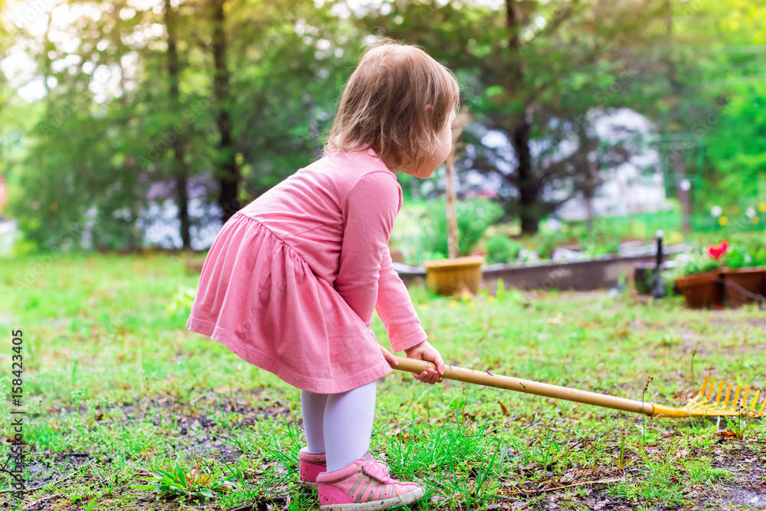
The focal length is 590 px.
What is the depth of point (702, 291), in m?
4.473
